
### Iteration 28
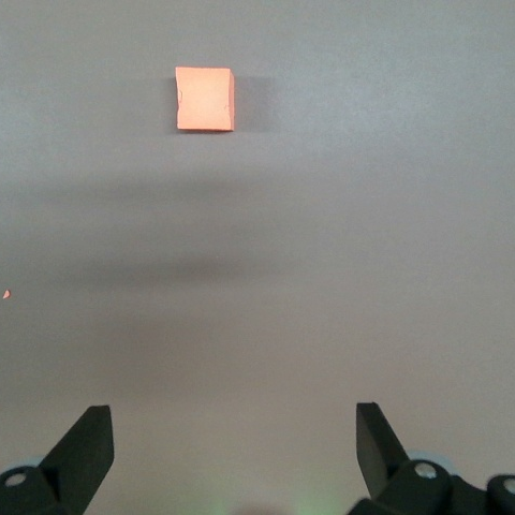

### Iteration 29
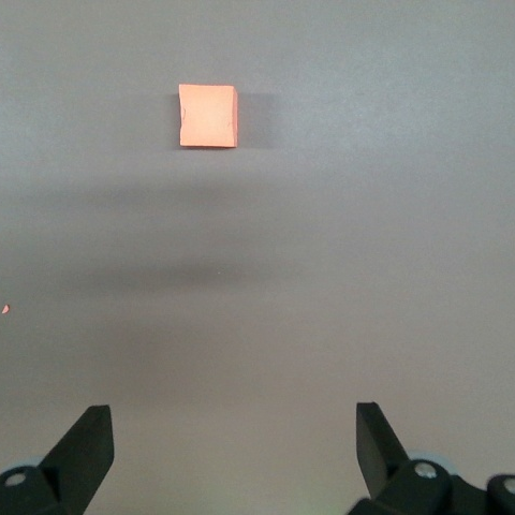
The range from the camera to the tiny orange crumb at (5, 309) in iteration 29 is 56.6 cm.
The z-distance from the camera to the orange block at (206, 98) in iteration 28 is 45.4 cm.
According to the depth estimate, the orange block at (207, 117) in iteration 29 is 45.2 cm from the camera.
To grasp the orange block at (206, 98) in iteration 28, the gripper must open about 6.2 cm.
